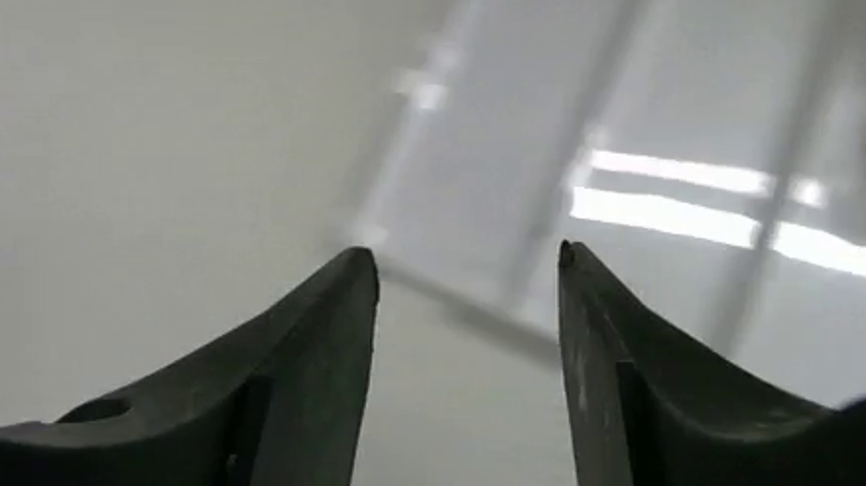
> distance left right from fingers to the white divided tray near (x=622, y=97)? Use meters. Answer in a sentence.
The side-to-side move that centers the gripper on the white divided tray near (x=622, y=97) is 0.061 m to the right.
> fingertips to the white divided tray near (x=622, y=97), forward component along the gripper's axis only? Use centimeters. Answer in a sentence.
The fingertips would draw even with the white divided tray near (x=622, y=97) after a forward move of 15.3 cm.
